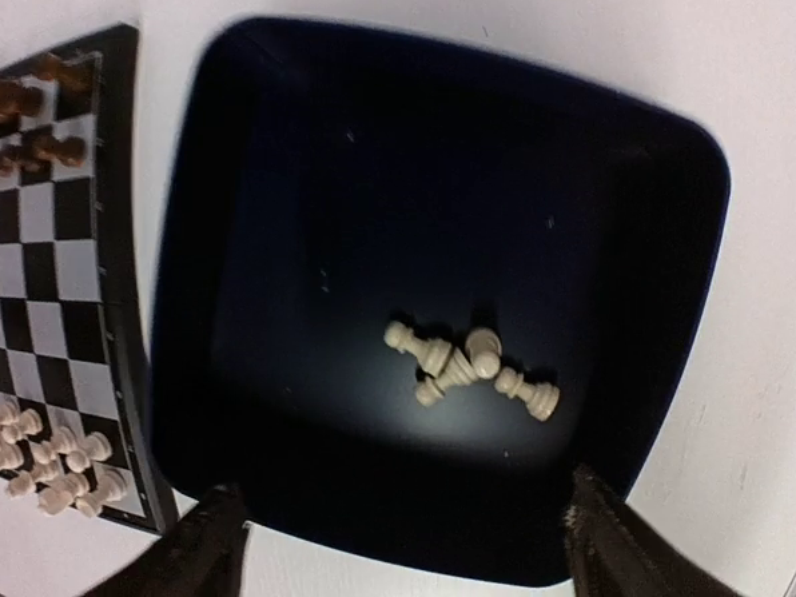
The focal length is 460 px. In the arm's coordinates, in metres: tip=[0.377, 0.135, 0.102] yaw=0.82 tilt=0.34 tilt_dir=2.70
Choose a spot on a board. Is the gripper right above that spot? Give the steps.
Board: at (67, 359)
Going straight down, the gripper lands at: (428, 372)
Offset right in the image ~ -0.197 m
Offset up in the image ~ -0.006 m (as if seen from straight overhead; perspective puts the point's pixel above the landing spot)
Image right, in the arm's axes = (cos(yaw), sin(yaw)) = (cos(0.82), sin(0.82)) = (0.682, 0.731)
Image up, in the arm's axes = (-sin(yaw), cos(yaw)) = (-0.731, 0.682)
Move = offset right * image right + offset up * image up = -0.197 * (0.682, 0.731) + (-0.006) * (-0.731, 0.682) = (-0.130, -0.148) m
Target = tip + move = (0.377, 0.135) + (-0.130, -0.148) = (0.247, -0.013) m
Length of the move = sqrt((-0.130)**2 + (-0.148)**2) = 0.197 m
Lined up (within 0.02 m)? 0.197 >= 0.02, so no
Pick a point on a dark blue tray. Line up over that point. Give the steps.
Dark blue tray: at (370, 175)
Going straight down, the gripper lands at: (428, 372)
Offset right in the image ~ -0.024 m
Offset up in the image ~ 0.080 m
Image right, in the arm's axes = (cos(yaw), sin(yaw)) = (cos(0.82), sin(0.82)) = (0.682, 0.731)
Image up, in the arm's axes = (-sin(yaw), cos(yaw)) = (-0.731, 0.682)
Move = offset right * image right + offset up * image up = -0.024 * (0.682, 0.731) + 0.080 * (-0.731, 0.682) = (-0.075, 0.037) m
Target = tip + move = (0.377, 0.135) + (-0.075, 0.037) = (0.302, 0.172) m
Length of the move = sqrt((-0.075)**2 + 0.037**2) = 0.084 m
Lined up before moving (within 0.02 m)? 0.084 >= 0.02, so no
